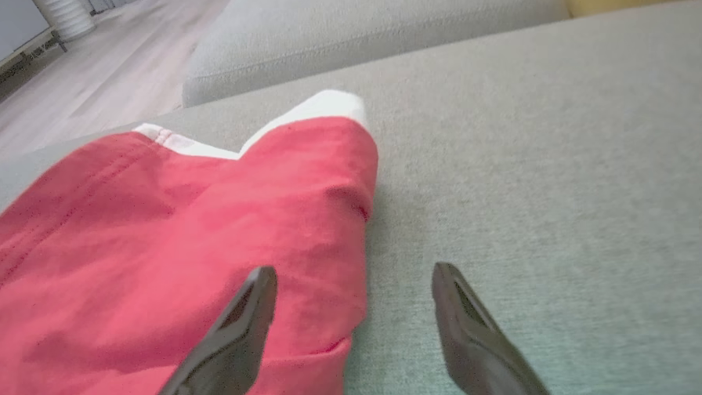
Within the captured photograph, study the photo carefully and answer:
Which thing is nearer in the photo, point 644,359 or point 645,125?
point 644,359

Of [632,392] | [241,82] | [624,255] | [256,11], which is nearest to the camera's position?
[632,392]

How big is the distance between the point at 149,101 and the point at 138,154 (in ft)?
5.004

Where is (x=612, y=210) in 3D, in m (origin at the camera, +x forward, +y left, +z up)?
(0.161, -0.109, -0.005)

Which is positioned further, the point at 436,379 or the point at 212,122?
the point at 212,122

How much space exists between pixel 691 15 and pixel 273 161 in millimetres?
342

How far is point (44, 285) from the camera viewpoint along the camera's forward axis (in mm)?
140

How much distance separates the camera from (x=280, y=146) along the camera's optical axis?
168mm

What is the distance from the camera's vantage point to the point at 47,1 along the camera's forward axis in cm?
265.7

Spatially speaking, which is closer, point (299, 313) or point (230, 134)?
point (299, 313)

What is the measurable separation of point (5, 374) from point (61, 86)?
2.427 meters

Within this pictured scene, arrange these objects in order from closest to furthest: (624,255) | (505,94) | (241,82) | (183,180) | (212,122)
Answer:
(624,255)
(183,180)
(505,94)
(212,122)
(241,82)

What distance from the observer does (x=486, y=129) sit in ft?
0.723

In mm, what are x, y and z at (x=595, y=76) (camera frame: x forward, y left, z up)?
(243, -149, 73)

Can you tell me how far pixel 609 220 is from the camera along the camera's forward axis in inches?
6.18

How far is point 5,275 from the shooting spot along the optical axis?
140mm

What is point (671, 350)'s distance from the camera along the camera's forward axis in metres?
0.116

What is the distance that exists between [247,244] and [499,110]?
0.169 meters

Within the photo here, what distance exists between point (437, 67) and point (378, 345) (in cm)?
23.3

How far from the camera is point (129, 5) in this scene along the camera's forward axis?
3.373 m

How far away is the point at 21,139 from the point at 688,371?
6.835 feet

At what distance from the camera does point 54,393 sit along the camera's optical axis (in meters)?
0.117

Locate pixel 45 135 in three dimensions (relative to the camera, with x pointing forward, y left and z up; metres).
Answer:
(1.536, 1.215, 0.245)
